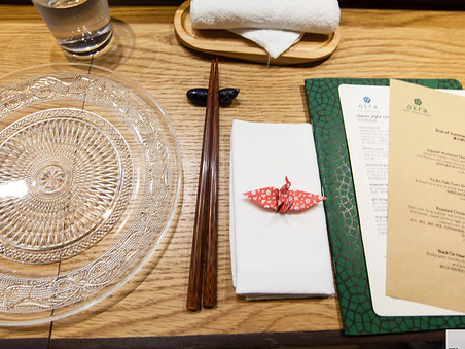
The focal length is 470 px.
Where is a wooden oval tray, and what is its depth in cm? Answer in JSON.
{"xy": [248, 46], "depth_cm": 50.5}
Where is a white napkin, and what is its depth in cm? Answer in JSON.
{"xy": [271, 232], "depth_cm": 40.3}
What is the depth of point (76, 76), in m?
0.480
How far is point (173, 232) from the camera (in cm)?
41.0
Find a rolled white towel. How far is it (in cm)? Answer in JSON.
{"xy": [266, 11], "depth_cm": 49.4}
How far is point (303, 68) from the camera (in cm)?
51.0
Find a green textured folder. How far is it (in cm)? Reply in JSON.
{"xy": [350, 214], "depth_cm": 41.9}
